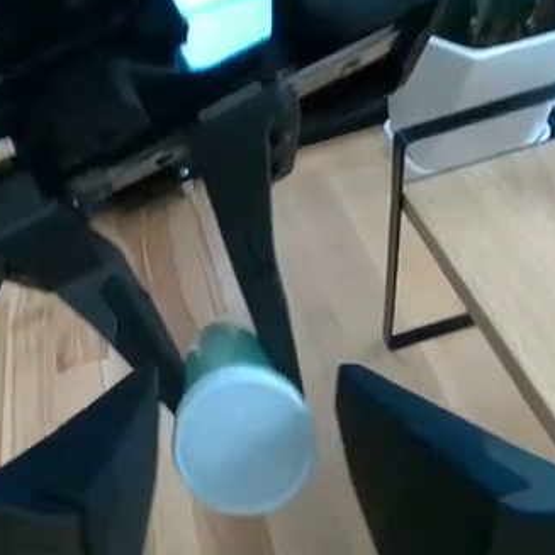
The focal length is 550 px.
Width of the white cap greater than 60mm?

No.

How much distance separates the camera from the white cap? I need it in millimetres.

Approx. 104mm.

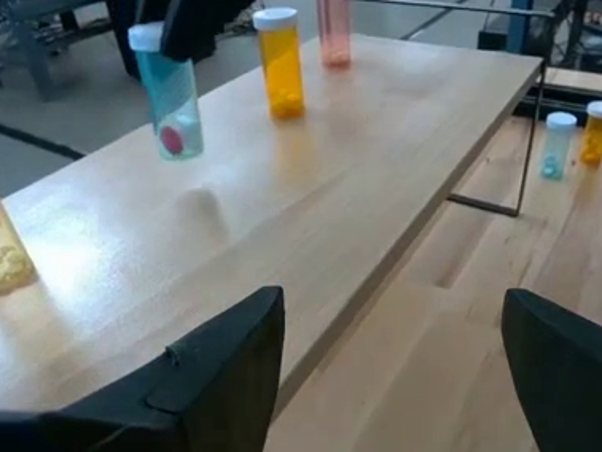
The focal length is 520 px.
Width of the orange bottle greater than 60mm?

No.

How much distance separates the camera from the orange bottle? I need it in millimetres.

Approx. 310mm.

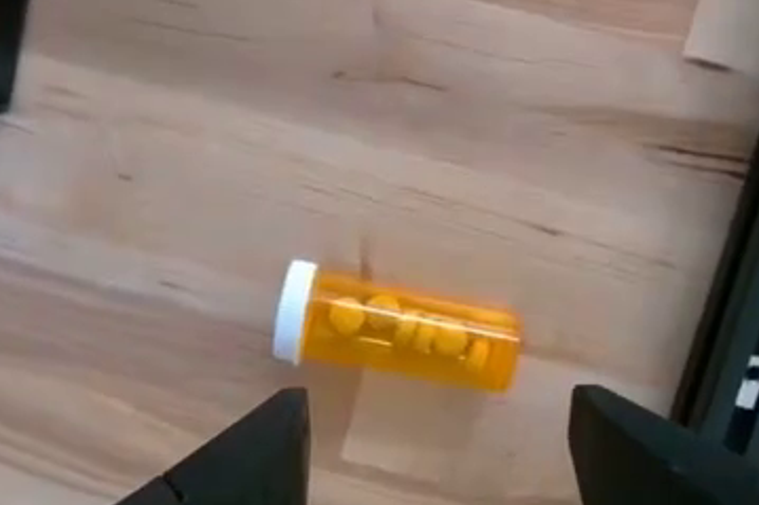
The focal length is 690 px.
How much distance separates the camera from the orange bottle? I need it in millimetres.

Approx. 186mm.

